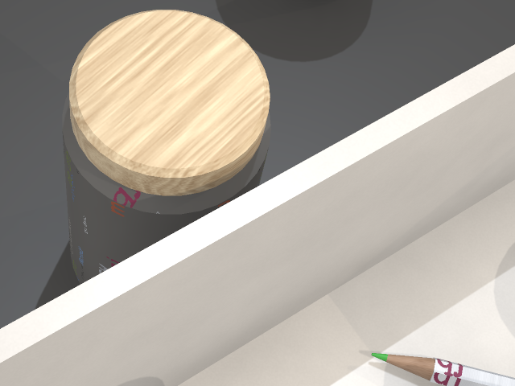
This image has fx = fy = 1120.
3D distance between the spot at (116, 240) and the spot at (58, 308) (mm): 68
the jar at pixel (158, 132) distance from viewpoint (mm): 325
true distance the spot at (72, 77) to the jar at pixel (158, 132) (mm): 32
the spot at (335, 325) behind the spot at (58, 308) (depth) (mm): 134
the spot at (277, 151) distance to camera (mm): 463
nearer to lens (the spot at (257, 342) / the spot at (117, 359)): spot at (117, 359)
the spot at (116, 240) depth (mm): 358
